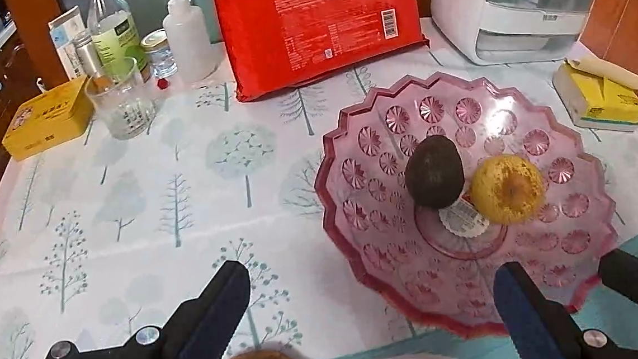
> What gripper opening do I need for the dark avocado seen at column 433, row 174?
5.4 cm.
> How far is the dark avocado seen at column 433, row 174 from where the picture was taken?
30.4 cm.
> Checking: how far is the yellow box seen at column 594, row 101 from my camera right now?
39.5 cm.
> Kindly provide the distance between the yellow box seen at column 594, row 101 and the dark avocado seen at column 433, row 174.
29.1 cm.
